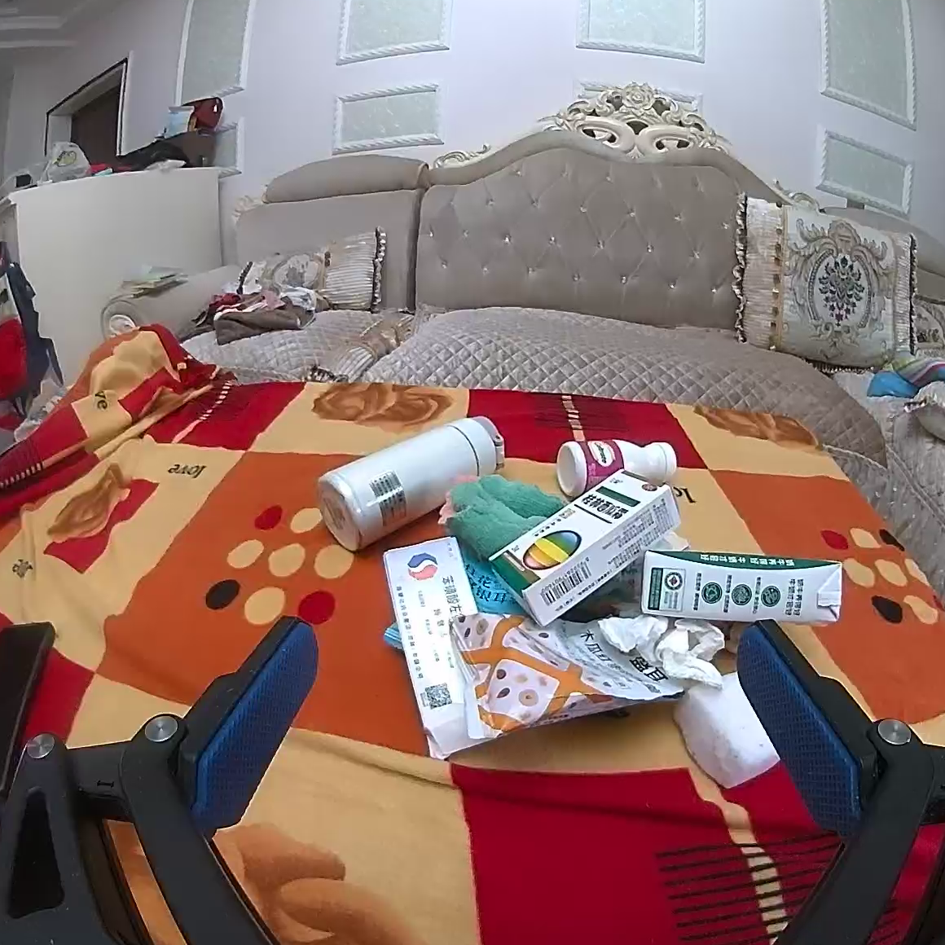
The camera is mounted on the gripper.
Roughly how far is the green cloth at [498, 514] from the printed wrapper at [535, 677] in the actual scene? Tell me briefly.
Roughly 13.9 centimeters in a straight line.
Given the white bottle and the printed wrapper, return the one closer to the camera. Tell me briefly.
The printed wrapper is in front.
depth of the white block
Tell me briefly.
About 21.6 centimeters.
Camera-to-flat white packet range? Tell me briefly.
About 25.9 centimeters from the camera.
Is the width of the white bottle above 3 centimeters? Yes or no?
yes
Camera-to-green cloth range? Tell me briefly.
Around 32.4 centimeters.
